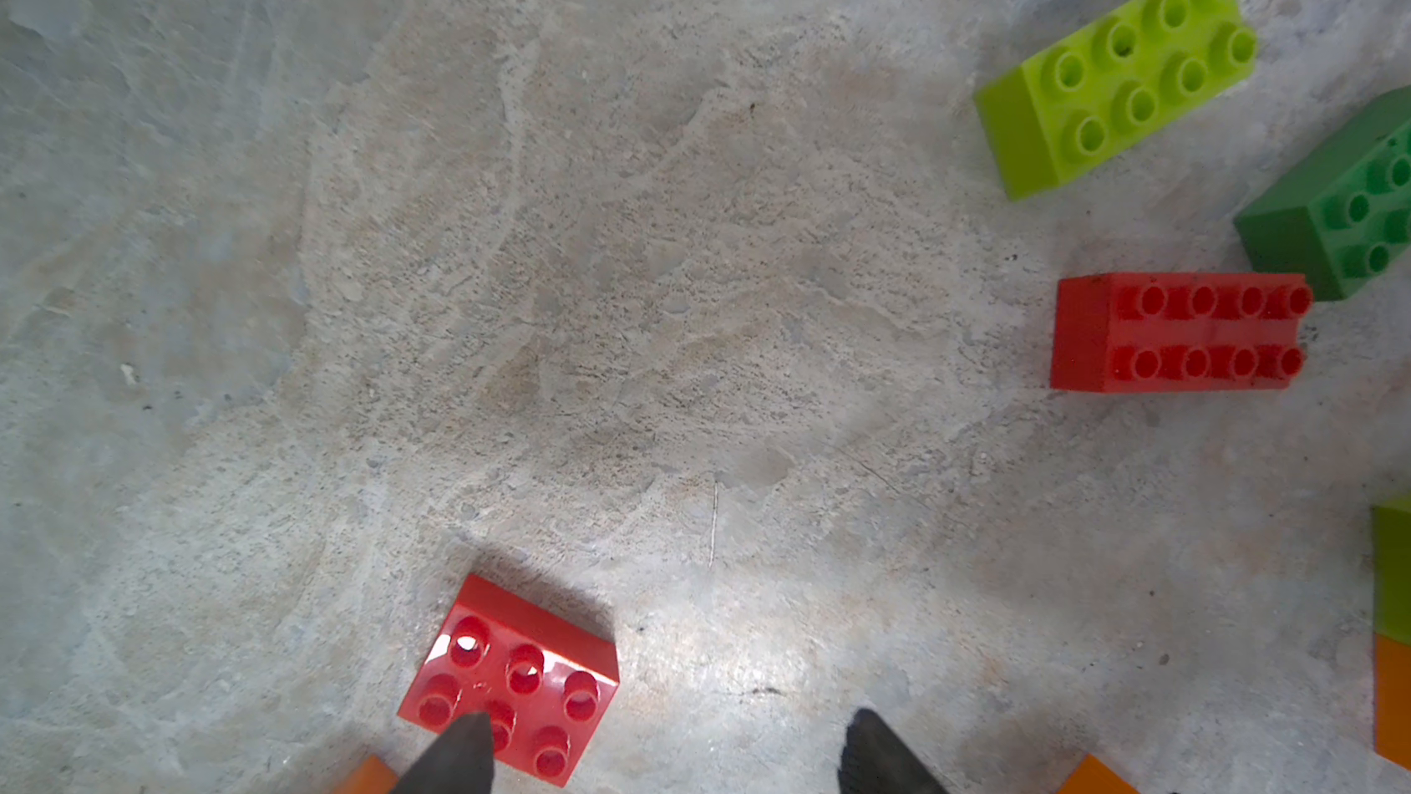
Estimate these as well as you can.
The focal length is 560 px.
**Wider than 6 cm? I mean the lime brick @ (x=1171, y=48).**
No.

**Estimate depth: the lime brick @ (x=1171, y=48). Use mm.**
146

